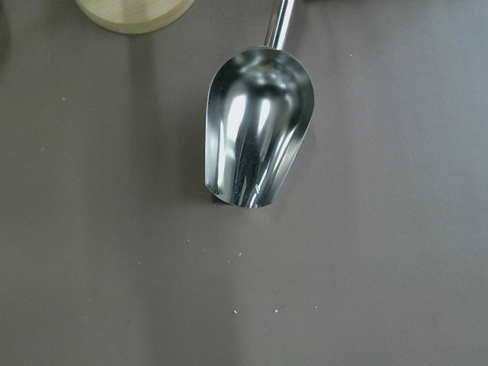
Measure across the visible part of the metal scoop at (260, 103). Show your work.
Actual size ≈ 9.6 cm
Opposite edges: (206, 102), (313, 105)
Size in pixels = sqrt((313 - 206)^2 + (105 - 102)^2) = 107 px
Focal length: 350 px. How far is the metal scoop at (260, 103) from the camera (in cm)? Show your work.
Depth = focal length * actual size / size in pixels = 350 * 9.6 / 107 = 31.4 cm
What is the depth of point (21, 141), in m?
0.37
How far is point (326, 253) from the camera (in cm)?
34.1
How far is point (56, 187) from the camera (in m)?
0.37
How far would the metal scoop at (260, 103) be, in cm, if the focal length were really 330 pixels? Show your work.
Depth = focal length * actual size / size in pixels = 330 * 9.6 / 107 = 29.6 cm
